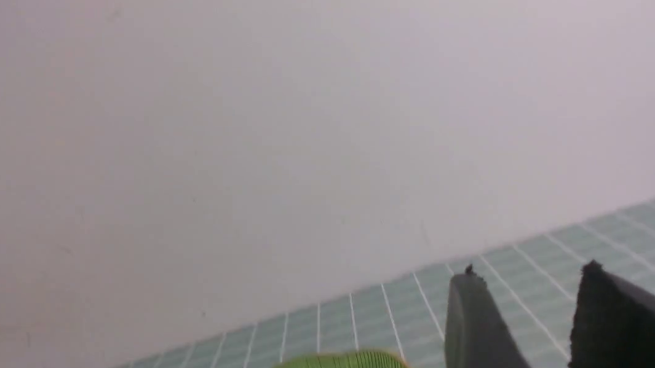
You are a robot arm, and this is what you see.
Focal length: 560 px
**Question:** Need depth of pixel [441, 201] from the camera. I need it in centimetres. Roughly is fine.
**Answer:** The depth is 77 centimetres.

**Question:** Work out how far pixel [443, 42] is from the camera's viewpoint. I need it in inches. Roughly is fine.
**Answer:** Approximately 27 inches.

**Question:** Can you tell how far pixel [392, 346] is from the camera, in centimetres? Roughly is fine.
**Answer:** 63 centimetres.

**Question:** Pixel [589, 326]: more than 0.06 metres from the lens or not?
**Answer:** yes

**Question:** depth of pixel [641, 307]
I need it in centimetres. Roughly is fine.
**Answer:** Pixel [641, 307] sits about 10 centimetres away.

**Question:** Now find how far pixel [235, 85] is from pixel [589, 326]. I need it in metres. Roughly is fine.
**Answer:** 0.62 metres or so.

